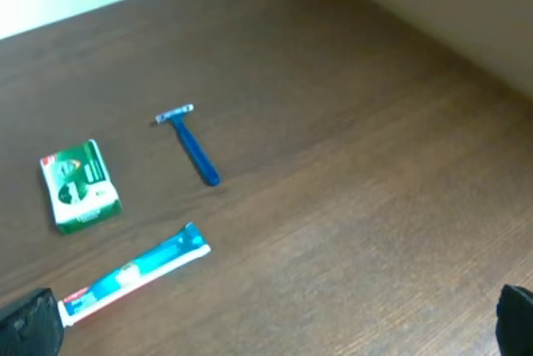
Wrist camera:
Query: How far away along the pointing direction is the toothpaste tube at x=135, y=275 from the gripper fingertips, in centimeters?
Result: 21.3 cm
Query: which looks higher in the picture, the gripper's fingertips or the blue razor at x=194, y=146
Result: the blue razor at x=194, y=146
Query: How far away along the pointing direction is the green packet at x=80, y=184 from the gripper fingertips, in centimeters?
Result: 28.7 cm
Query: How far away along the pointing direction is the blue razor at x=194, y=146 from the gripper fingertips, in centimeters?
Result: 35.6 cm
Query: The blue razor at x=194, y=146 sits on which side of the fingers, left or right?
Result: left
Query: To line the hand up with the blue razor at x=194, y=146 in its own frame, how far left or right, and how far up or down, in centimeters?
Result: left: 8.1 cm, down: 11.5 cm
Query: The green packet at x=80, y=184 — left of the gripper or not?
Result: yes
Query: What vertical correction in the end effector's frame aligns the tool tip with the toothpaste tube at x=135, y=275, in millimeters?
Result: down: 169 mm
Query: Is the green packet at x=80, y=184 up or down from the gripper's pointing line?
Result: down
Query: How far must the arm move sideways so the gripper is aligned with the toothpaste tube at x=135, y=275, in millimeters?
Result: left: 111 mm
